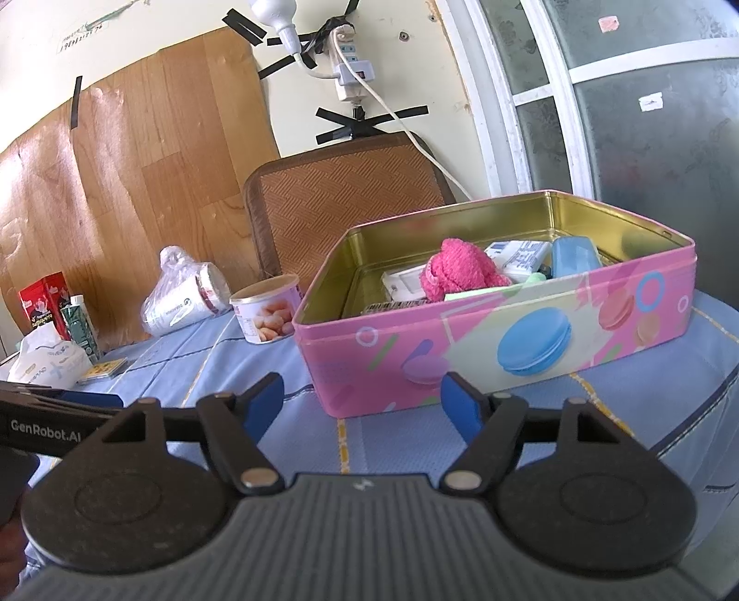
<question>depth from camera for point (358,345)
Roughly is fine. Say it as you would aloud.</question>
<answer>eight inches</answer>
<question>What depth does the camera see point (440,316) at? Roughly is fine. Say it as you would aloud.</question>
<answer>seven inches</answer>
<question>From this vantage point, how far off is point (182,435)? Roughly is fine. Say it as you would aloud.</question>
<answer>three inches</answer>
